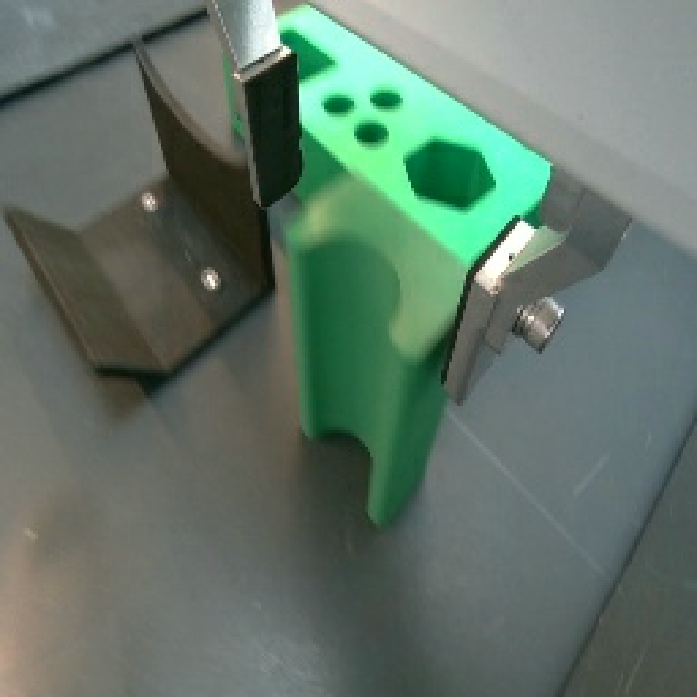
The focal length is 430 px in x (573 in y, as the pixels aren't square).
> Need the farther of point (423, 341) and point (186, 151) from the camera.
The more distant is point (186, 151).
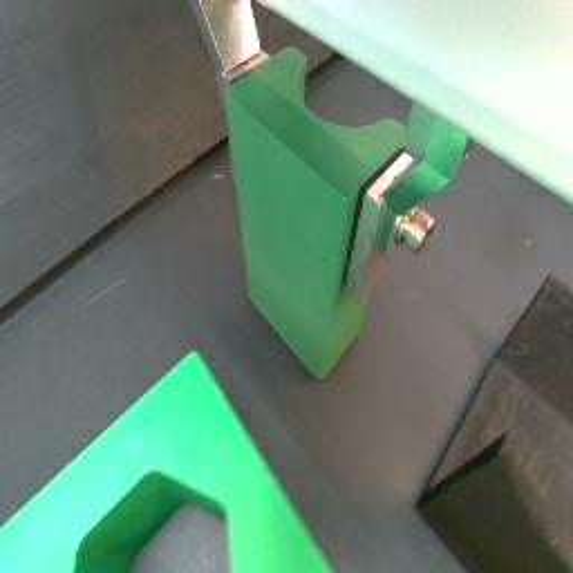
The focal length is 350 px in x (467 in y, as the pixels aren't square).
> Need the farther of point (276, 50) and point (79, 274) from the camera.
The more distant is point (276, 50).
